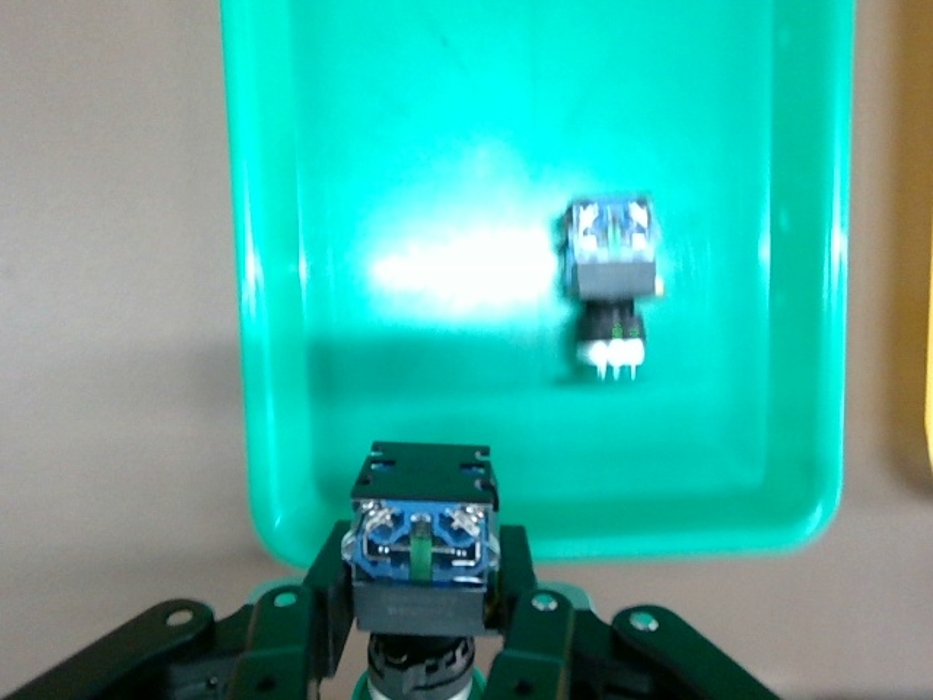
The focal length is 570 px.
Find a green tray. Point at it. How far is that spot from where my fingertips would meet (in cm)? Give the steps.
Where the fingertips would meet: at (433, 557), depth ≈ 16.4 cm
Green tray: at (416, 139), depth ≈ 24.7 cm
Forward = object depth - fingertip depth = 24.7 - 16.4 = 8.3 cm
Right of the fingertips ≈ -1.3 cm
Down from the fingertips ≈ -15.3 cm
Total distance = sqrt(forward^2 + right^2 + down^2) = sqrt(8.3^2 + (-1.3)^2 + (-15.3)^2) = 17.5 cm
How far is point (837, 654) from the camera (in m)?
0.272
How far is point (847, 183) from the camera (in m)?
0.230
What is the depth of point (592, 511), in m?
0.254
